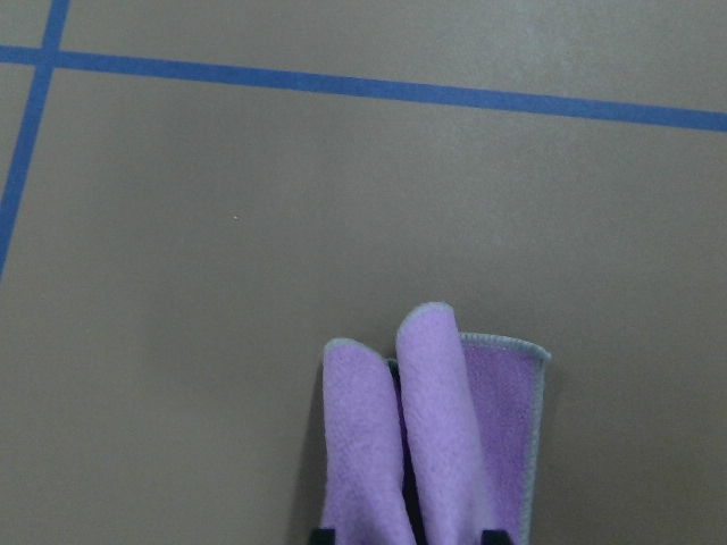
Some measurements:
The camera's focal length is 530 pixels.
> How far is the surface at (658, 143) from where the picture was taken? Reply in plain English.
The depth of the surface at (658, 143) is 25.9 cm.
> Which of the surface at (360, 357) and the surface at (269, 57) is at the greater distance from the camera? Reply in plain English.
Of the surface at (360, 357) and the surface at (269, 57), the one with the larger depth is the surface at (269, 57).
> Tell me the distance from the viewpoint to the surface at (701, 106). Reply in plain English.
The camera's distance to the surface at (701, 106) comes out to 26.2 cm.
